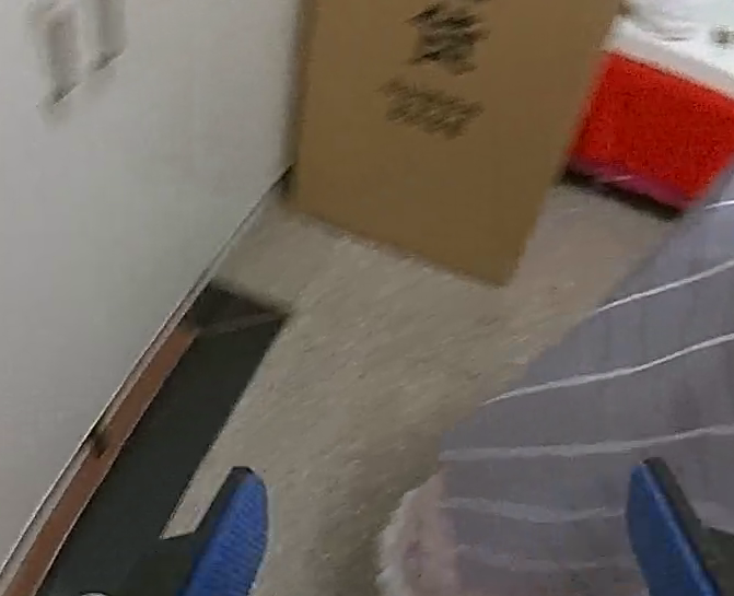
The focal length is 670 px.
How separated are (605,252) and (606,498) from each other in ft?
3.569

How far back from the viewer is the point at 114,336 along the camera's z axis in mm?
823

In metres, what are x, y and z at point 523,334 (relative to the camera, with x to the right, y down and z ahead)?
(0.268, 0.062, 1.138)

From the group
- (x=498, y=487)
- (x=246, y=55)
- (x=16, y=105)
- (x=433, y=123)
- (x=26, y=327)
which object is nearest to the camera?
(x=498, y=487)

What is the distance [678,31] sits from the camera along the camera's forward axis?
1.209 metres

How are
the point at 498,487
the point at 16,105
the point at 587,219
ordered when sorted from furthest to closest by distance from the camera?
the point at 587,219 → the point at 16,105 → the point at 498,487

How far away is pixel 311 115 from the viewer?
1100 mm

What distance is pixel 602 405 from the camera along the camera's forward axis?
319mm

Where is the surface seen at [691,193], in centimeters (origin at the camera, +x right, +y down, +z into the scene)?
(69.6, -23.1, 132.5)

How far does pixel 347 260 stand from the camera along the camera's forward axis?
120.0 cm

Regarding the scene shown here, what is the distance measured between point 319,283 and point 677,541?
1.078 metres

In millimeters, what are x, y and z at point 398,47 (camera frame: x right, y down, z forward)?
(42, -375, 964)

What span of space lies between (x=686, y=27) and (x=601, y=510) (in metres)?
1.225

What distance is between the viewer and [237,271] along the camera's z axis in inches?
45.30

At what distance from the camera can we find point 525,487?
392 mm

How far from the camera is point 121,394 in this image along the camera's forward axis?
893 mm

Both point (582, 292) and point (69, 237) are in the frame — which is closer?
point (69, 237)

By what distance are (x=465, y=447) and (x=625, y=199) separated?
1166mm

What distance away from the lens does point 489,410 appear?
0.447 m

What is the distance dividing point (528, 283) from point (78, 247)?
81.9 centimetres

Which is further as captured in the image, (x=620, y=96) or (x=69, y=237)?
(x=620, y=96)

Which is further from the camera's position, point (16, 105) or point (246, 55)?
point (246, 55)

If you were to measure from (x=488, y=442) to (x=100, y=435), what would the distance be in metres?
0.627
